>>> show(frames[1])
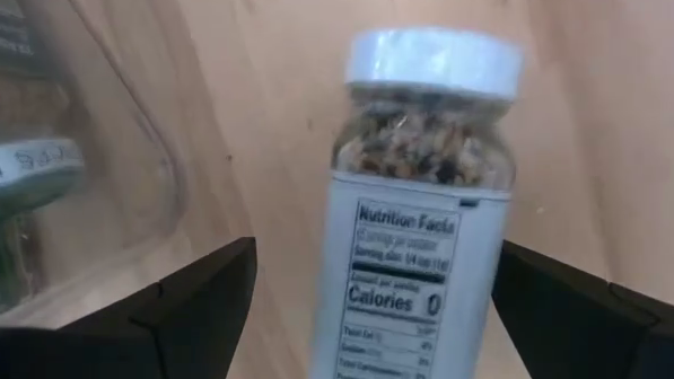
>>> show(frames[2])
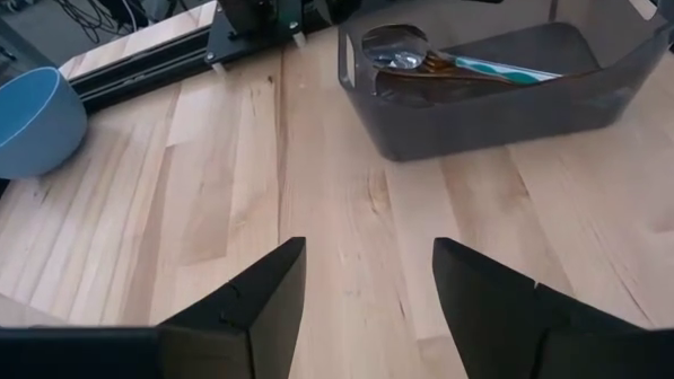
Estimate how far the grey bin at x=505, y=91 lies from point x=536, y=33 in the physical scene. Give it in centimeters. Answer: I get 13.1 centimetres.
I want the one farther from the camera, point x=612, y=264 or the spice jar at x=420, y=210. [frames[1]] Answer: The farther one is point x=612, y=264.
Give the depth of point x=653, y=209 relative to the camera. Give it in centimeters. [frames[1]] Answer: The depth is 11.5 centimetres.
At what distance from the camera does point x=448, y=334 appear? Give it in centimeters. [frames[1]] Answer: Point x=448, y=334 sits about 7.9 centimetres away.
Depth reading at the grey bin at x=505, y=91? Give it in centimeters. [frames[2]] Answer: Approximately 22.7 centimetres.
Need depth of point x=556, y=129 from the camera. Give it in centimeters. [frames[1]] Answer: Depth: 11.5 centimetres.
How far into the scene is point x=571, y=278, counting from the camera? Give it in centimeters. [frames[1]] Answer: Approximately 7.7 centimetres.
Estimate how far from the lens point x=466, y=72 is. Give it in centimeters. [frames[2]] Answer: 28.2 centimetres or so.
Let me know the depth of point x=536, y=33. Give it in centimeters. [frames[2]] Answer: Close to 31.2 centimetres.
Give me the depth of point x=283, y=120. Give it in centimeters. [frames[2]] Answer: Roughly 36.0 centimetres.
